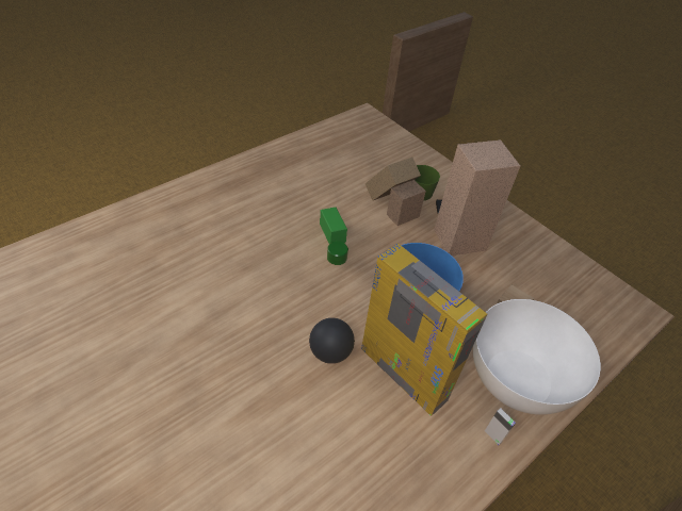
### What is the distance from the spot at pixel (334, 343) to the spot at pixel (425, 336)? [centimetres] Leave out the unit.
15

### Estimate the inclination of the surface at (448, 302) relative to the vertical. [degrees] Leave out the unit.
90

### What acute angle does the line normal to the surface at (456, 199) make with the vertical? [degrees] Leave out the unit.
90

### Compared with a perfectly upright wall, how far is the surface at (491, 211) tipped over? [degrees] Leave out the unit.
0

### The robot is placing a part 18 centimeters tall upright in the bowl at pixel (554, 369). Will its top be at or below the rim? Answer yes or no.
no

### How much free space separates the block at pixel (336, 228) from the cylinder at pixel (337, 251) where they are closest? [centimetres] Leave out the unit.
1

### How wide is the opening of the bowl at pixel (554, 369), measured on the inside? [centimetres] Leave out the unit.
17

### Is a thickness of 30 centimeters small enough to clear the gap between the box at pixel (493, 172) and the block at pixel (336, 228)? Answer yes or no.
no

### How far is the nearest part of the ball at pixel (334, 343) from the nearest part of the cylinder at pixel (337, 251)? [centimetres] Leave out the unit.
14

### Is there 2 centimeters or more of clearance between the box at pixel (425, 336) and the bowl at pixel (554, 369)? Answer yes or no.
yes

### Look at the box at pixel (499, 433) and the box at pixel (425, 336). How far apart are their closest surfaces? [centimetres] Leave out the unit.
6

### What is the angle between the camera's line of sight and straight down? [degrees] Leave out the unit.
43

